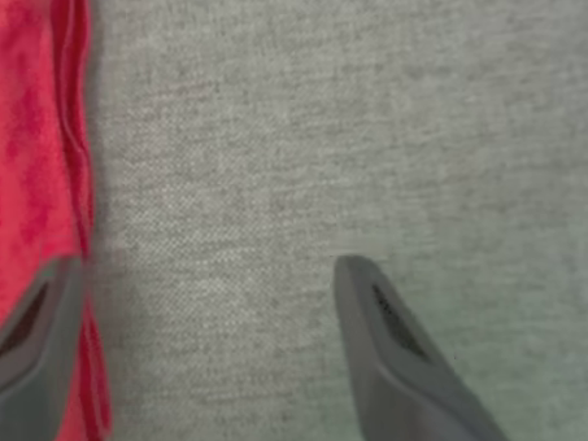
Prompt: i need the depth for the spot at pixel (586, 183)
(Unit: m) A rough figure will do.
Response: It's 0.12 m away.

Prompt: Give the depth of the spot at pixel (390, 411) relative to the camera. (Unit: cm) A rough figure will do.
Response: It's roughly 8 cm from the lens.

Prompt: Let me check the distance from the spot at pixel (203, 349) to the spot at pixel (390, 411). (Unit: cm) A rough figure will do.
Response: About 4 cm, straight-line.

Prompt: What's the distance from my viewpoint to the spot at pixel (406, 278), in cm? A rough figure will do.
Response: 12 cm, roughly.

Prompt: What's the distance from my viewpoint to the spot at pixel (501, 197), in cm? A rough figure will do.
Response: About 12 cm.

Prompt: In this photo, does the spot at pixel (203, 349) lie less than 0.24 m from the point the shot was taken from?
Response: yes

